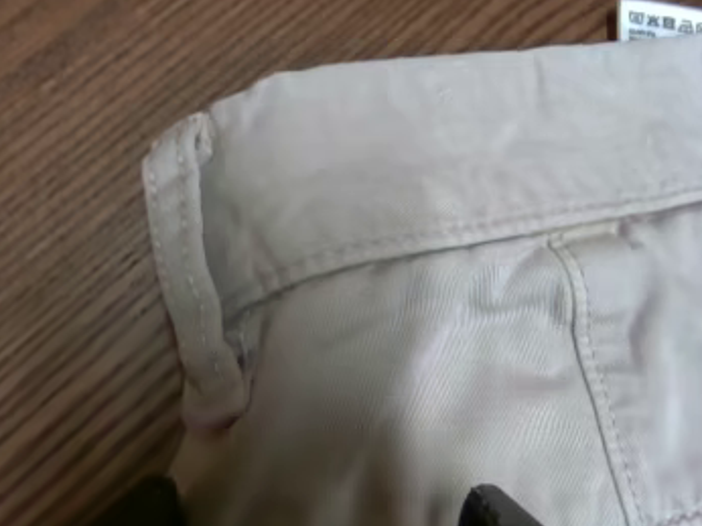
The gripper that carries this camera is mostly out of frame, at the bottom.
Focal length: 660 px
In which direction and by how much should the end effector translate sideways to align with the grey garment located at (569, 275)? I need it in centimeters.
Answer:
Right 4.6 centimetres
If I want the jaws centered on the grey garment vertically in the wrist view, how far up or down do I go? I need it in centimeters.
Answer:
Up 1.9 centimetres
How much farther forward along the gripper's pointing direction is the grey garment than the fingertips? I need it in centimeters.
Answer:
Approx. 4.0 centimetres
